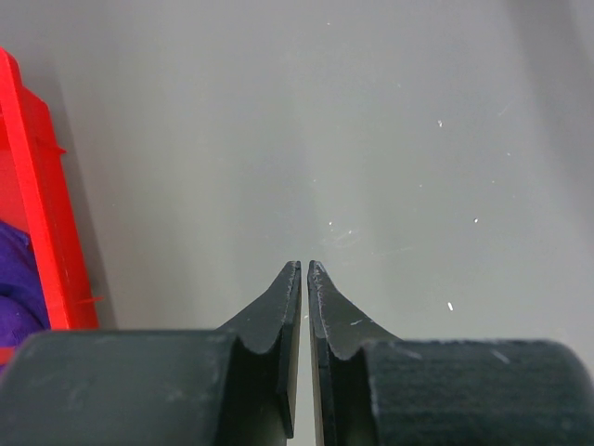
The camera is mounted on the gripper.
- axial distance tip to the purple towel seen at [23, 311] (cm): 5
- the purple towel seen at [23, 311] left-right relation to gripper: left
